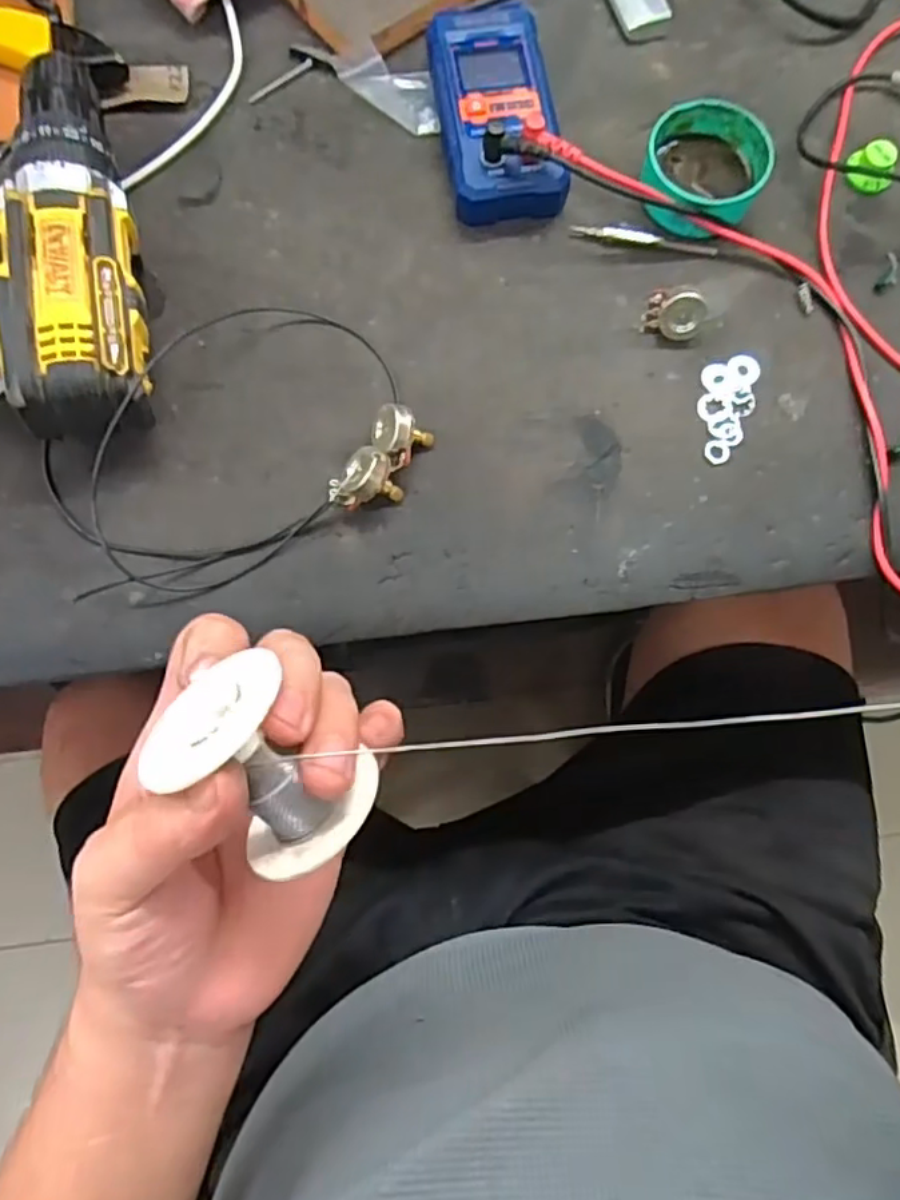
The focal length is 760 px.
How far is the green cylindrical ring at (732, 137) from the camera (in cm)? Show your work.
Endpoints: (706, 97), (706, 240)
Actual size ≈ 7.3 cm
Size in the image = 240 - 97 = 143 px
Depth = focal length × actual size / size in the image = 760 × 7.3 / 143 = 38.8 cm
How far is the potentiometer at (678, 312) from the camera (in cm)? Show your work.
Endpoints: (641, 316), (706, 316)
Actual size ≈ 3.2 cm
Size in the image = 706 - 641 = 65 px
Depth = focal length × actual size / size in the image = 760 × 3.2 / 65 = 37.4 cm
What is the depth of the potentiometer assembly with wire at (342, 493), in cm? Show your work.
Endpoints: (73, 602), (432, 433)
Actual size ≈ 18.3 cm
Size in the image = √((432 - 73)² + (602 - 433)²) = 397 px
Depth = focal length × actual size / size in the image = 760 × 18.3 / 397 = 35.0 cm
